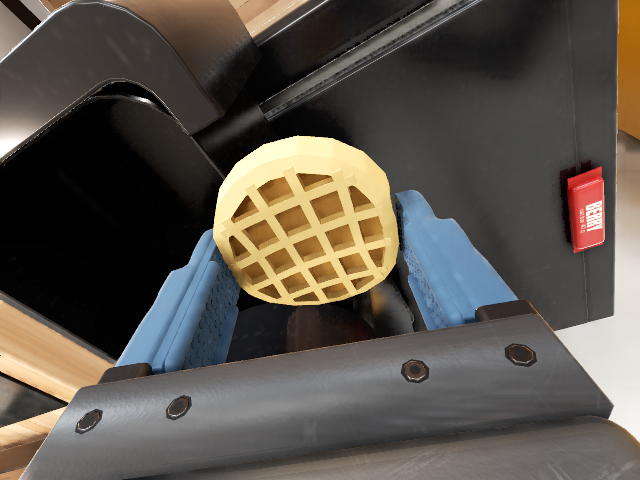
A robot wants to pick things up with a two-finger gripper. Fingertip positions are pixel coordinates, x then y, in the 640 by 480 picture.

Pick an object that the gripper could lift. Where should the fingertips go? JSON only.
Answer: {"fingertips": [[557, 220], [607, 203]]}

